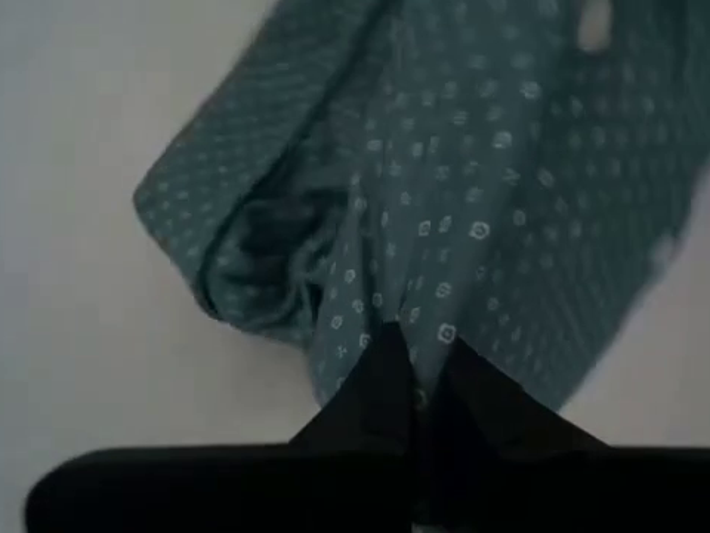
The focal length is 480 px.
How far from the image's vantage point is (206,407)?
0.21 meters

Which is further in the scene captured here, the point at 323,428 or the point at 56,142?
the point at 56,142

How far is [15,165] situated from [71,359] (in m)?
0.09

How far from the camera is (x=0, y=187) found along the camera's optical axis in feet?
0.73

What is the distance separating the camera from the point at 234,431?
0.701 ft

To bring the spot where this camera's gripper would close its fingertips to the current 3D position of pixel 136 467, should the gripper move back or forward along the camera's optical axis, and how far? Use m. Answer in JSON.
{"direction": "back", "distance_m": 0.072}

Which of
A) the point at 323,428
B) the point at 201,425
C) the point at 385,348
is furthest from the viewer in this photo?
the point at 201,425

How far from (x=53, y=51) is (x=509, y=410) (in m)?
0.26

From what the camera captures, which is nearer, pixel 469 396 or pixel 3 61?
pixel 469 396

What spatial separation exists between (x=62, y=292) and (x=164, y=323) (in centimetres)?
4.6

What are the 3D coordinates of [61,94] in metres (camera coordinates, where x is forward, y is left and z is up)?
(0.230, 0.135, 0.080)

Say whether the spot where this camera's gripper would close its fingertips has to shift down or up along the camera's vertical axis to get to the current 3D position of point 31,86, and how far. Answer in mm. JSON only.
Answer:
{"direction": "up", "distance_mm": 103}

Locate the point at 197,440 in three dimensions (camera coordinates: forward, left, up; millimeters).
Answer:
(213, 68, -76)

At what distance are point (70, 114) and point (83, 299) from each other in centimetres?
8.6

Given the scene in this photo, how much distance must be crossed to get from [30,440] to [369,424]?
0.687 feet

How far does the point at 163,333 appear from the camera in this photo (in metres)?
0.22

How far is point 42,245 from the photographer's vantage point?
22.1 centimetres

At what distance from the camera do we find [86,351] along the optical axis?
0.22 meters

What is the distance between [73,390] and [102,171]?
0.322 feet

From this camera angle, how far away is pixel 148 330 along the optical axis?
0.715 ft

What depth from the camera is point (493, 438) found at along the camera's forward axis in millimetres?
60

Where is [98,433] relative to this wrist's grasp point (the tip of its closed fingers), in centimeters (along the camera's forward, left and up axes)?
(10.4, 12.8, -5.2)

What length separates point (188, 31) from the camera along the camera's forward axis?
0.774ft

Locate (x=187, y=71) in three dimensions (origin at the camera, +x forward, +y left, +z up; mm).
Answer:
(233, 79, 92)

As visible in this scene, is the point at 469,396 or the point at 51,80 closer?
the point at 469,396

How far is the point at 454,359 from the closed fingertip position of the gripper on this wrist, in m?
0.02

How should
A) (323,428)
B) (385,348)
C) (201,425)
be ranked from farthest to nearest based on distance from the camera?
(201,425), (385,348), (323,428)
